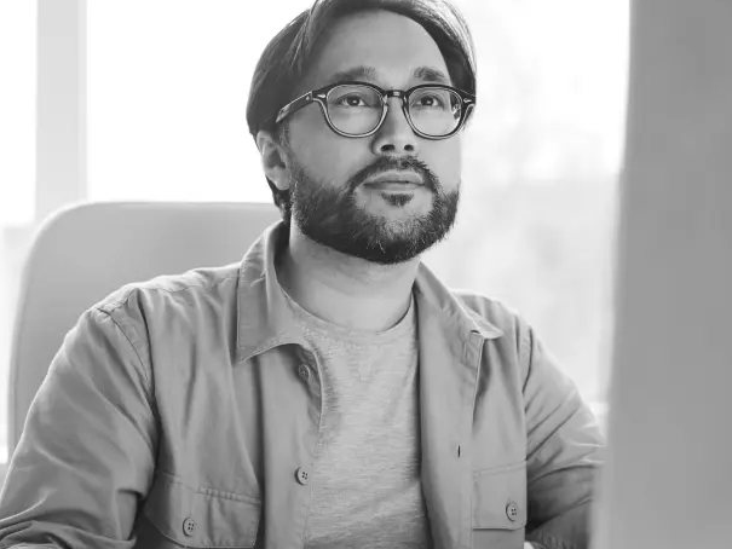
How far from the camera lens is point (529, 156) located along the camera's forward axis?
2.68 meters

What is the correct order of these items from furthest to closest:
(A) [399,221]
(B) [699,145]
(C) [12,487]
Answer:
1. (A) [399,221]
2. (C) [12,487]
3. (B) [699,145]

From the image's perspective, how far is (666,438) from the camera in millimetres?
365

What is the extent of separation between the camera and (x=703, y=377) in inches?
14.5

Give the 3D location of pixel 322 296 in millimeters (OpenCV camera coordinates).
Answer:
(-52, 26, 1369)

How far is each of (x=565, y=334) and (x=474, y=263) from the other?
26 centimetres

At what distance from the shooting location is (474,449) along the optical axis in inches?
50.8

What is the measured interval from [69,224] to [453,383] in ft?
1.53

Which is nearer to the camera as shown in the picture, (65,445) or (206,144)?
(65,445)

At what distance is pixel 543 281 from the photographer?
267 centimetres

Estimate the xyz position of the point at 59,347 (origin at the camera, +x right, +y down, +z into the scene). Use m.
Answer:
(-0.33, 0.08, 1.24)

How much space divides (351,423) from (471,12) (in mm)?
1682

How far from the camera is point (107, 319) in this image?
46.6 inches

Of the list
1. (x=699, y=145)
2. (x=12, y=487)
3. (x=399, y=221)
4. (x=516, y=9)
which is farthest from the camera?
(x=516, y=9)

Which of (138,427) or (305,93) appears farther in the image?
(305,93)

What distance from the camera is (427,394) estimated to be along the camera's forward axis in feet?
4.18

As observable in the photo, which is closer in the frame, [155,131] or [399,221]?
[399,221]

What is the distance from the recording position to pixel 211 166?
2760mm

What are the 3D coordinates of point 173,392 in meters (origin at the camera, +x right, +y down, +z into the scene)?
(-0.20, 0.12, 1.18)

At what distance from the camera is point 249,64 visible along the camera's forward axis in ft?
9.11

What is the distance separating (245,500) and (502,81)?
172cm

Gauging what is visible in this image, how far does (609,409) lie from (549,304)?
2345mm

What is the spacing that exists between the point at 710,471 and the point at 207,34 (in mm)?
2558
